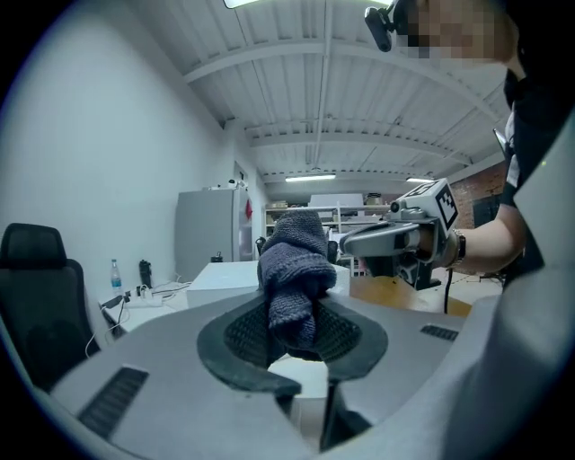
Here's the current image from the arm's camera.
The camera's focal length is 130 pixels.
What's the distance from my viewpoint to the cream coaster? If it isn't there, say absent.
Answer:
absent
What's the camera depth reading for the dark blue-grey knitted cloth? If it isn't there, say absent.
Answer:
Around 83 millimetres
